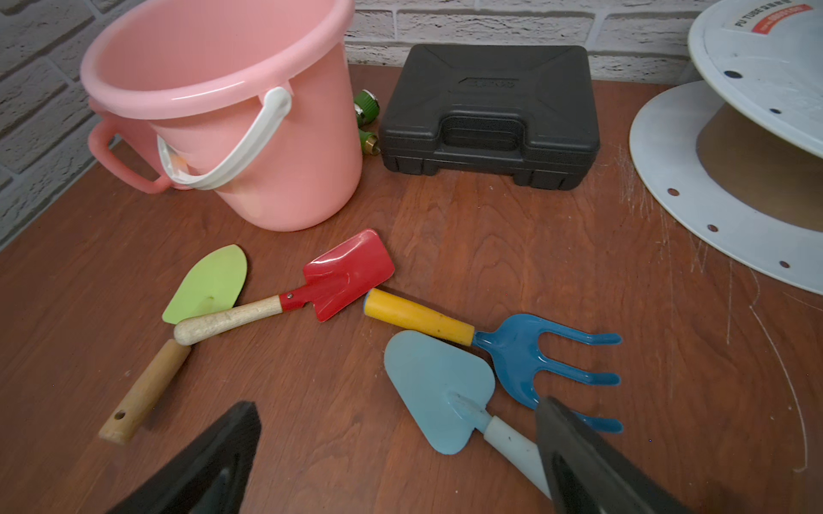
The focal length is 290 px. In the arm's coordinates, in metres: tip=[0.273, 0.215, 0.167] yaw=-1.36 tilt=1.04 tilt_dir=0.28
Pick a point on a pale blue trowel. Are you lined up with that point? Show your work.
Pale blue trowel: pixel (439, 386)
Going straight down, the gripper lands at: (427, 439)
Gap right in the picture ≈ 0.012 m
Gap up in the picture ≈ 0.035 m
Picture right, in the arm's axes = (cos(yaw), sin(yaw)) = (cos(-1.36), sin(-1.36)) = (0.209, -0.978)
Picture up, in the arm's axes = (-sin(yaw), cos(yaw)) = (0.978, 0.209)
Move = gap right × picture right + gap up × picture up = 0.012 × (0.209, -0.978) + 0.035 × (0.978, 0.209) = (0.037, -0.004) m
Goal = tip + move = (0.273, 0.215) + (0.037, -0.004) = (0.310, 0.211) m
Length of the move = √(0.037² + (-0.004)²) = 0.037 m
Lined up (within 0.02 m)? 0.037 ≥ 0.02, so no
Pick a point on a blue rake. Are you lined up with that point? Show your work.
Blue rake: pixel (516, 351)
Going straight down, the gripper lands at: (427, 439)
Gap right in the picture ≈ 0.078 m
Gap up in the picture ≈ 0.060 m
Picture right, in the arm's axes = (cos(yaw), sin(yaw)) = (cos(-1.36), sin(-1.36)) = (0.209, -0.978)
Picture up, in the arm's axes = (-sin(yaw), cos(yaw)) = (0.978, 0.209)
Move = gap right × picture right + gap up × picture up = 0.078 × (0.209, -0.978) + 0.060 × (0.978, 0.209) = (0.075, -0.064) m
Goal = tip + move = (0.273, 0.215) + (0.075, -0.064) = (0.348, 0.151) m
Length of the move = √(0.075² + (-0.064)²) = 0.099 m
Lined up (within 0.02 m)? 0.099 ≥ 0.02, so no
